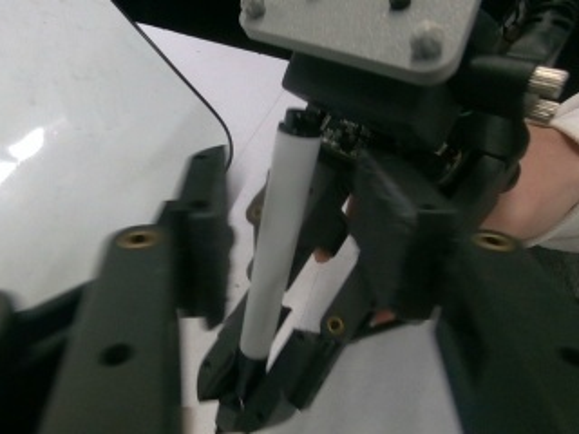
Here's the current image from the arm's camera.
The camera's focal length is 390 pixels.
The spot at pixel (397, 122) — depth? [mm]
approximately 106 mm
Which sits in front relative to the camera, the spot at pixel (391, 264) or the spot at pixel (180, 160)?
the spot at pixel (391, 264)
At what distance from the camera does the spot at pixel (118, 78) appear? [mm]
approximately 228 mm
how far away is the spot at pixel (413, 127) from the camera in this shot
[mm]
approximately 104 mm
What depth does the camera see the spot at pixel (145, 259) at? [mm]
approximately 69 mm
